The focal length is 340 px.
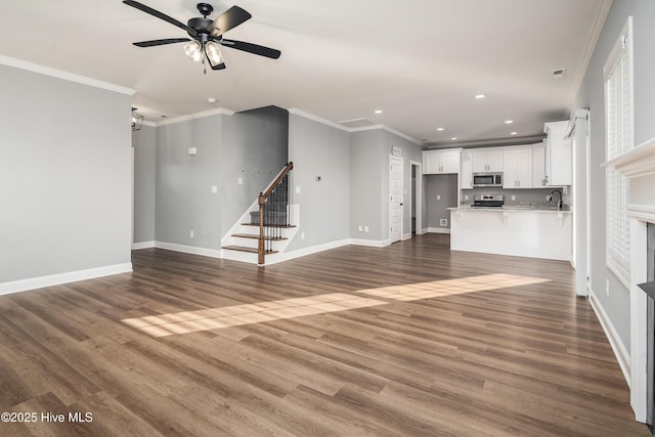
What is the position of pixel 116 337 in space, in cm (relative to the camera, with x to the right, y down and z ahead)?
(-170, 96, 271)

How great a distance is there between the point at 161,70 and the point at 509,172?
27.3 ft

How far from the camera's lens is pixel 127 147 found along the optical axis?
505 cm

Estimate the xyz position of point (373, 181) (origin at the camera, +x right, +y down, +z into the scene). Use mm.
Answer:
(1039, -840, 7680)

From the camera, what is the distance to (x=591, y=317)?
317 centimetres

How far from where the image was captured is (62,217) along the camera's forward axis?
4.36 meters

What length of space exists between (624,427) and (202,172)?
21.4 feet

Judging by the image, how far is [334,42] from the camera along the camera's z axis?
138 inches

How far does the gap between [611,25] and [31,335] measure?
5.31 metres

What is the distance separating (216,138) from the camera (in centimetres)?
632

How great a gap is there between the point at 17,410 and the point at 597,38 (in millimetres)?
5250

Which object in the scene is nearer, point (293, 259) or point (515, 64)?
point (515, 64)

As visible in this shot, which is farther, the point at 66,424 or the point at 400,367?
the point at 400,367

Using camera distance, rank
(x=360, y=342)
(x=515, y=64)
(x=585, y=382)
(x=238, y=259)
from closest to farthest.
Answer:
(x=585, y=382)
(x=360, y=342)
(x=515, y=64)
(x=238, y=259)

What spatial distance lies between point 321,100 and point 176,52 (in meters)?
2.48

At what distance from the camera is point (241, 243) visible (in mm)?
6301

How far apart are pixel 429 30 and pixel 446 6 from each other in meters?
0.40

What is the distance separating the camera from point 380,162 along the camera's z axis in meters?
7.58

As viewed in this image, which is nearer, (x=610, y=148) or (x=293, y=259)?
(x=610, y=148)

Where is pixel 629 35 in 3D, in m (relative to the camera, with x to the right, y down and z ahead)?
(1.90, -1.15, 2.12)

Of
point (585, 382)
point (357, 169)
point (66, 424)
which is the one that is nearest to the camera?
point (66, 424)

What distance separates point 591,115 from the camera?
3549 millimetres

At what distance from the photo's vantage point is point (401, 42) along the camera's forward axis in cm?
350
